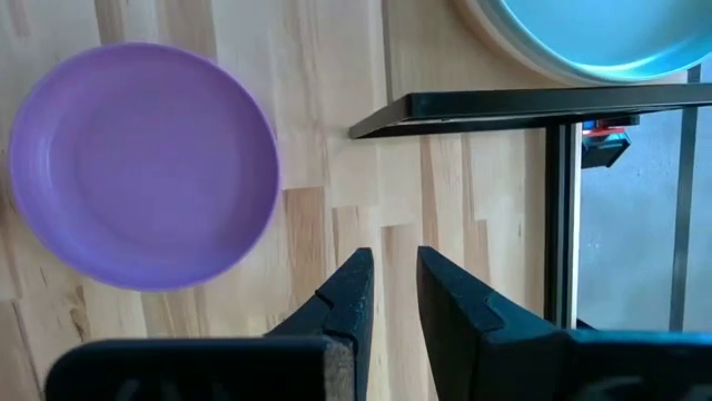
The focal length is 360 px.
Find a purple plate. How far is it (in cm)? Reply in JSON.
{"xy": [145, 165], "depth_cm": 30.3}
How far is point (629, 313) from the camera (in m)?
1.550
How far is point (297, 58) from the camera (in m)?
0.320
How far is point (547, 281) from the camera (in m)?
0.401
